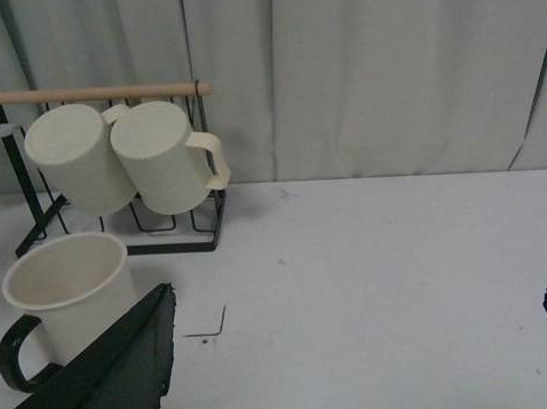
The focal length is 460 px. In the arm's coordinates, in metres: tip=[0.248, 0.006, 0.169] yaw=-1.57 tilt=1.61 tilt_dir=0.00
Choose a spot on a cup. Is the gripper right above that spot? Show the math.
Cup: at (71, 287)
Where the gripper would land: below the picture
Offset right in the picture ≈ -0.230 m
Offset up in the picture ≈ 0.248 m
Picture right, in the arm's axes = (cos(yaw), sin(yaw)) = (cos(-1.57), sin(-1.57)) = (0.001, -1.000)
Picture up, in the arm's axes = (-sin(yaw), cos(yaw)) = (1.000, 0.001)
Move = offset right * picture right + offset up * picture up = -0.230 * (0.001, -1.000) + 0.248 * (1.000, 0.001) = (0.248, 0.230) m
Goal = tip + move = (0.248, 0.006) + (0.248, 0.230) = (0.496, 0.236) m
Length of the move = sqrt(0.248^2 + 0.230^2) = 0.338 m
Lined up (within 0.02 m)? 0.338 >= 0.02, so no
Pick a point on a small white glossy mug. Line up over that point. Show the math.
Small white glossy mug: at (66, 143)
Where the gripper would land: below the picture
Offset right in the picture ≈ -0.232 m
Offset up in the picture ≈ 0.311 m
Picture right, in the arm's axes = (cos(yaw), sin(yaw)) = (cos(-1.57), sin(-1.57)) = (0.001, -1.000)
Picture up, in the arm's axes = (-sin(yaw), cos(yaw)) = (1.000, 0.001)
Move = offset right * picture right + offset up * picture up = -0.232 * (0.001, -1.000) + 0.311 * (1.000, 0.001) = (0.311, 0.232) m
Goal = tip + move = (0.248, 0.006) + (0.311, 0.232) = (0.559, 0.238) m
Length of the move = sqrt(0.311^2 + 0.232^2) = 0.388 m
Lined up before moving (within 0.02 m)? 0.388 >= 0.02, so no
